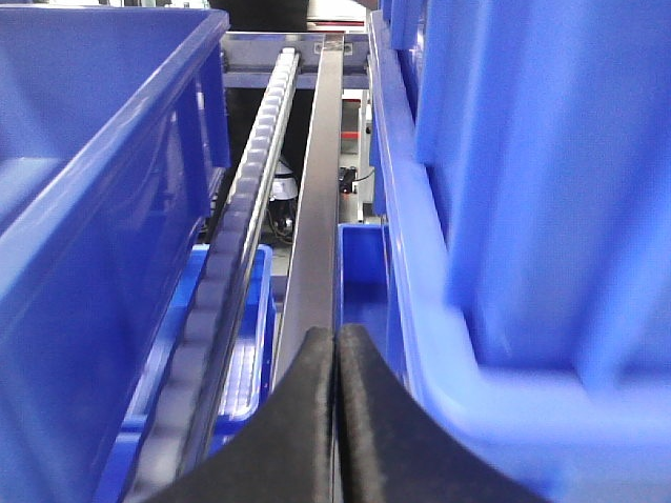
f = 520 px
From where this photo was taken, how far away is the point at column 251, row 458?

Approx. 68 mm

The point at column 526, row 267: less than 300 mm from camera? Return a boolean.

True

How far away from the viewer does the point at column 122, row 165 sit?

Approx. 272 mm

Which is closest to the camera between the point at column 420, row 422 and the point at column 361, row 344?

The point at column 420, row 422

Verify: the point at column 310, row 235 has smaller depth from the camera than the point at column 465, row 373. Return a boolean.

False

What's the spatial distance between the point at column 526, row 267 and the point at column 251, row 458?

Approx. 114 mm

